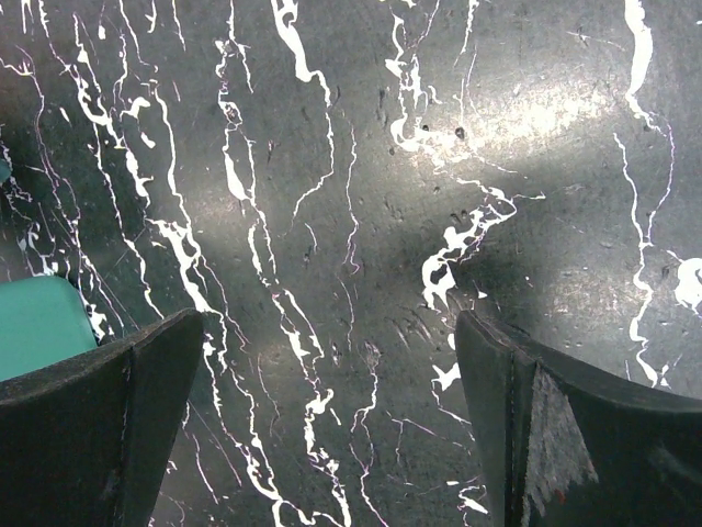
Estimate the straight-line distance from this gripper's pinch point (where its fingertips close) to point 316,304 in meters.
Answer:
0.09

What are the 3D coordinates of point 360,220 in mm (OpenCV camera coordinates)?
(4, -24, 223)

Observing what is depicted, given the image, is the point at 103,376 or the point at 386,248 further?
the point at 386,248

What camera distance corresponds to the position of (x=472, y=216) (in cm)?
20.4

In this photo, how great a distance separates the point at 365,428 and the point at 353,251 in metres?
0.10

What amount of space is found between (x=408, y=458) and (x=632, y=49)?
222 millimetres

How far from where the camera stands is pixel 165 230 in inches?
10.55

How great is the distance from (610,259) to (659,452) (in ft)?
0.50

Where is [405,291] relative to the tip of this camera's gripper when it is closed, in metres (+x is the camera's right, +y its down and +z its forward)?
(0.036, -0.004, 0.073)

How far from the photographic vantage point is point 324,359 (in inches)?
9.76

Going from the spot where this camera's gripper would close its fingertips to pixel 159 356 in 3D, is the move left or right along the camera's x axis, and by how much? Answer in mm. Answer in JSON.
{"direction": "left", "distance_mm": 42}

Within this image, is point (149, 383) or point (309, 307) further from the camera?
point (309, 307)

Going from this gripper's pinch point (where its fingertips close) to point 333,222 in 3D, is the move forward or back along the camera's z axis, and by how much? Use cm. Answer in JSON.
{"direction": "forward", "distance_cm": 7.9}

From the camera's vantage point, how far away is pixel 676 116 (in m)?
0.17

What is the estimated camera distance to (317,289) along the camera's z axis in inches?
9.43

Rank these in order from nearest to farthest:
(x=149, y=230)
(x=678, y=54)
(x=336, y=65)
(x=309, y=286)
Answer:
(x=678, y=54) → (x=336, y=65) → (x=309, y=286) → (x=149, y=230)

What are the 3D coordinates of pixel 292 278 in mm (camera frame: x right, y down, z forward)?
(-33, 6, 244)

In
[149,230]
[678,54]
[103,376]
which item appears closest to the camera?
[103,376]

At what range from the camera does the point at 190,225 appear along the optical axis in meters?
0.26

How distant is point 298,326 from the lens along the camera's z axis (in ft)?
0.82

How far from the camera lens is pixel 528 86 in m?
0.18

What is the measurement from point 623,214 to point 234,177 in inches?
7.63

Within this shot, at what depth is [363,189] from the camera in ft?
0.72

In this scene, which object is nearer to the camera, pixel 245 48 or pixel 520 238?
pixel 520 238

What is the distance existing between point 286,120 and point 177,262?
11.5cm

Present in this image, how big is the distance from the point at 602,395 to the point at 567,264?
137 millimetres

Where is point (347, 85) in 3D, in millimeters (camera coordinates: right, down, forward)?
(-2, -89, 211)
